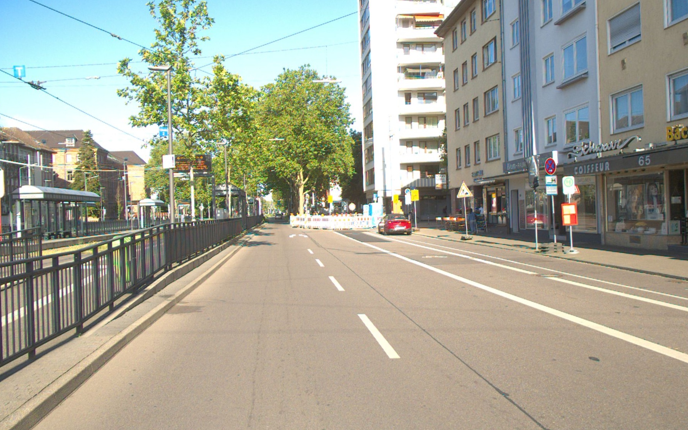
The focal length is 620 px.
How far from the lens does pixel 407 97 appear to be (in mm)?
77070

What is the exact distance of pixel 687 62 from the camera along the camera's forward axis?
1944 centimetres

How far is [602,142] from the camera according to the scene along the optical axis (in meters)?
24.6

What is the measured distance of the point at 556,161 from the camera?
85.2 ft

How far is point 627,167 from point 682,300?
10315 millimetres

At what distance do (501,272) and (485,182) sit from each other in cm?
2123

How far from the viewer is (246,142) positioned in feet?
113

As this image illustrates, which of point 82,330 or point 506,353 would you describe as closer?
point 506,353

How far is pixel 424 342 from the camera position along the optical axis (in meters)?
7.57

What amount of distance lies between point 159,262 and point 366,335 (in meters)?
6.00

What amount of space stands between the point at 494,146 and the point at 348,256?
60.4ft

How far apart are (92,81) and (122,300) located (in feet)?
38.1

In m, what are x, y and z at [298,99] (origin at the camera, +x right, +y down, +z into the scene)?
(-5.61, -13.58, 76.14)

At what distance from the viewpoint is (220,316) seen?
9.36m

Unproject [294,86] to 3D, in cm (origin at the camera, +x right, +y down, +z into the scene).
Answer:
(-618, -1539, 7802)

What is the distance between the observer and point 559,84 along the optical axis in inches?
1111

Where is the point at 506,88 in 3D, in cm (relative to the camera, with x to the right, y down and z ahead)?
(911, -676, 3472)

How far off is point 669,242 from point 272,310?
16.1 metres

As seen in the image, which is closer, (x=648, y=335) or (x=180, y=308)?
(x=648, y=335)

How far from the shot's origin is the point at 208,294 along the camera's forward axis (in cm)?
1215

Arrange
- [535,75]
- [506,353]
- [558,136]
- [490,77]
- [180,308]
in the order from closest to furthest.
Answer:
[506,353] → [180,308] → [558,136] → [535,75] → [490,77]

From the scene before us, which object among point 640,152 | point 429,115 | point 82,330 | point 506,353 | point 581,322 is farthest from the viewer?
point 429,115

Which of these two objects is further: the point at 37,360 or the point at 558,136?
the point at 558,136
